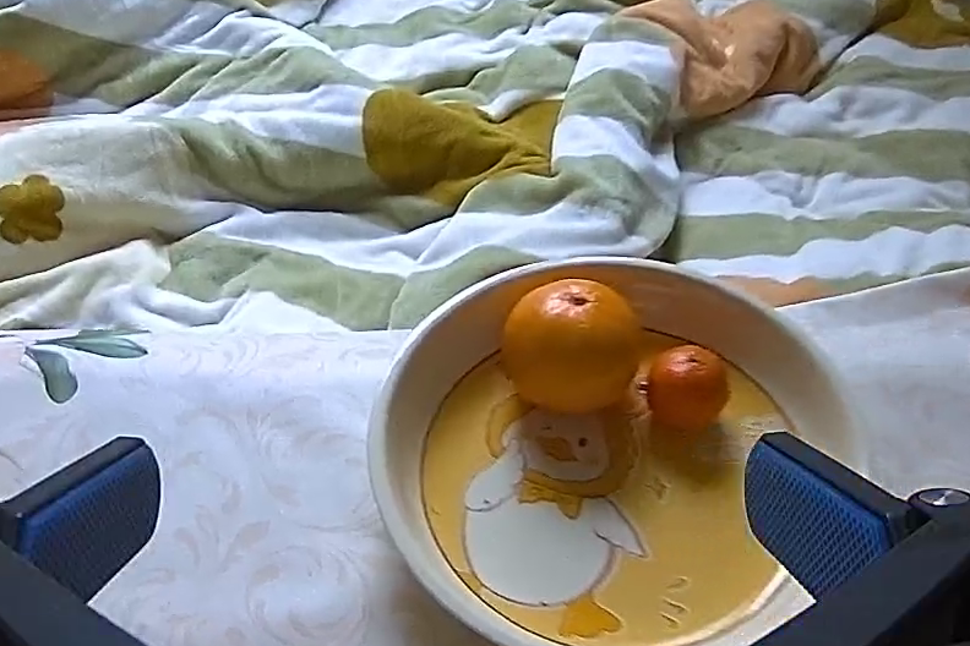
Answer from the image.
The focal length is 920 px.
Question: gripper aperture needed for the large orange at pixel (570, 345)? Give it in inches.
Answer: 2.2 inches.

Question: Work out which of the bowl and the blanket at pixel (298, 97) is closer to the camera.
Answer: The bowl.

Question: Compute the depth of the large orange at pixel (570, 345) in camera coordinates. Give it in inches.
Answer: 13.8 inches.

